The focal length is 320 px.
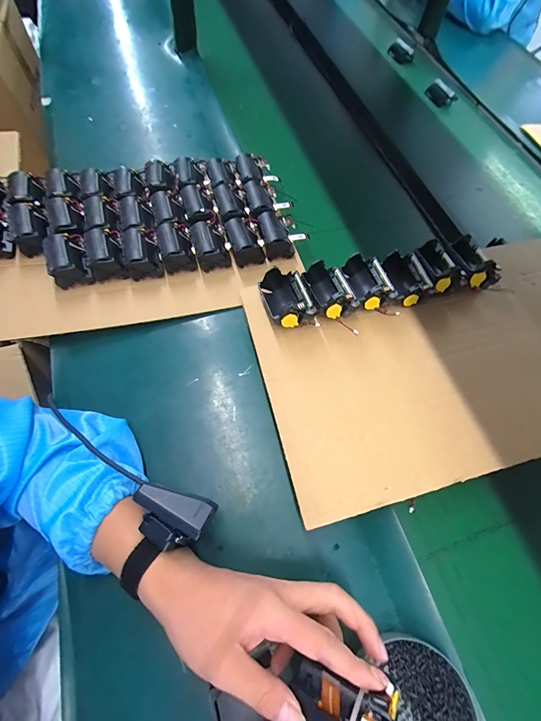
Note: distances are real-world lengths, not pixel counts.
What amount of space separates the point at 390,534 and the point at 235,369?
26.6 cm

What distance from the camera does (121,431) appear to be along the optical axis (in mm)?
372

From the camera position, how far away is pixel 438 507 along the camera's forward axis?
1.259ft

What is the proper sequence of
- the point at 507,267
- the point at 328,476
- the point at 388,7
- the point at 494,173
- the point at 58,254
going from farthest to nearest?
the point at 388,7
the point at 494,173
the point at 507,267
the point at 58,254
the point at 328,476

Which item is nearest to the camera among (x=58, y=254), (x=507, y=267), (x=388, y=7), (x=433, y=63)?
(x=58, y=254)

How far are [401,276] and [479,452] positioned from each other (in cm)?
24.1

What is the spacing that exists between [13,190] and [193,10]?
0.55 metres

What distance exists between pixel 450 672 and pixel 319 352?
1.078ft

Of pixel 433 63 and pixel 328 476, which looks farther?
pixel 433 63

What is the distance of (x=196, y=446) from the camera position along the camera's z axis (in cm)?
39.0

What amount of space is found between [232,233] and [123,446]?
0.33 m

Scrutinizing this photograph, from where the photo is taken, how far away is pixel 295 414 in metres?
0.36

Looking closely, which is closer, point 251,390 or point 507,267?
point 251,390

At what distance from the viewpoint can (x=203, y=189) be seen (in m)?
0.52

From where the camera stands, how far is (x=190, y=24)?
678 mm

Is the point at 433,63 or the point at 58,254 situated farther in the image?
the point at 433,63

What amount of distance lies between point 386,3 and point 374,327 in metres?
1.31

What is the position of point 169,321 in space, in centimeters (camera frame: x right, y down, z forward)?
(-14.3, -5.5, 46.0)

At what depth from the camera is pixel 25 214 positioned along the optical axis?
46.1 cm

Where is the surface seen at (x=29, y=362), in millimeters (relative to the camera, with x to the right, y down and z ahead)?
(-317, 3, 427)

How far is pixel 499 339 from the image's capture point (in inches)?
16.99

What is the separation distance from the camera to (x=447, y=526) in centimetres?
37.8

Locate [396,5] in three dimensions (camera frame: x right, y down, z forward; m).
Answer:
(0.409, -1.149, 1.052)
